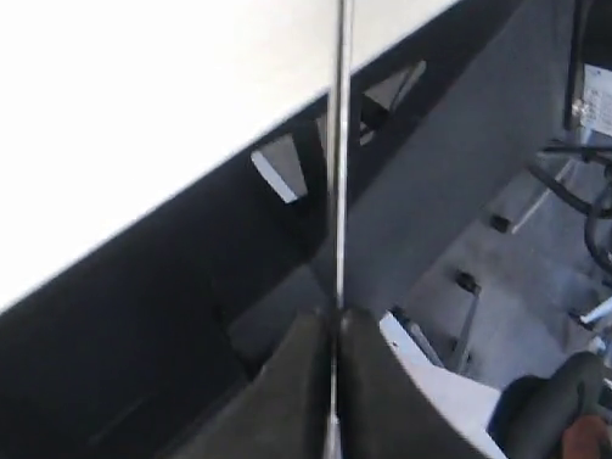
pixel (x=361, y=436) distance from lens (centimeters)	8
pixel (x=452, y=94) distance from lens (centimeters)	29
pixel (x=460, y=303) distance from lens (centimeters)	211
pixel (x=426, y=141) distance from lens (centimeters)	31
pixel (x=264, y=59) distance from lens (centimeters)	19
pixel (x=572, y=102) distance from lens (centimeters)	31
